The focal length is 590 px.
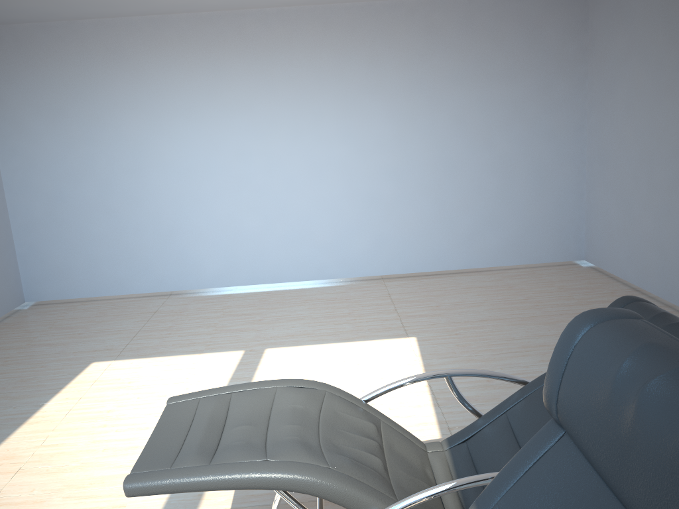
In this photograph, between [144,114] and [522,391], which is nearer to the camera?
[522,391]

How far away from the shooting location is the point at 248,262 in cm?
654

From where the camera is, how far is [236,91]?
6.15 m

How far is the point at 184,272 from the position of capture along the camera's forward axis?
6531mm

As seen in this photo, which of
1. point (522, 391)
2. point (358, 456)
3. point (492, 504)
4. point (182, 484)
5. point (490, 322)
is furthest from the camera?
point (490, 322)

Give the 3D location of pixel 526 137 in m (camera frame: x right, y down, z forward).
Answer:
(2.02, -1.27, 6.37)

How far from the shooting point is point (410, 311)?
544 centimetres

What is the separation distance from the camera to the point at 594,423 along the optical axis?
48.2 inches

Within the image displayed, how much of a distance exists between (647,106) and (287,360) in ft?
12.6

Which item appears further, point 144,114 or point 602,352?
point 144,114

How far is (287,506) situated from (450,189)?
4417 millimetres

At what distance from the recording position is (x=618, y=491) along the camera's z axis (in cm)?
114

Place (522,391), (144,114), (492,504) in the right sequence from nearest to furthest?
1. (492,504)
2. (522,391)
3. (144,114)

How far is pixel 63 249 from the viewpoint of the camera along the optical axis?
6.42 metres

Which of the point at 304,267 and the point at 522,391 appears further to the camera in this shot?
the point at 304,267

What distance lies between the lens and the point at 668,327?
2081mm

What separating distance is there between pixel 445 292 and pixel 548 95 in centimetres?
241

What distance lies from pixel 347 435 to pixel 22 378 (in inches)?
134

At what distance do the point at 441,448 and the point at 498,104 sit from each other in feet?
15.4

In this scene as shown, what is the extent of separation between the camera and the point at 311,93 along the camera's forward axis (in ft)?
20.3

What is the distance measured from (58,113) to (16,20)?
92 centimetres

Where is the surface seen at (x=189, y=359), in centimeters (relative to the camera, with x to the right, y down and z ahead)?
(-118, 83, 463)

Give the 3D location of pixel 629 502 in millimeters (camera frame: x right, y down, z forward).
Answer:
(542, 464, 1099)
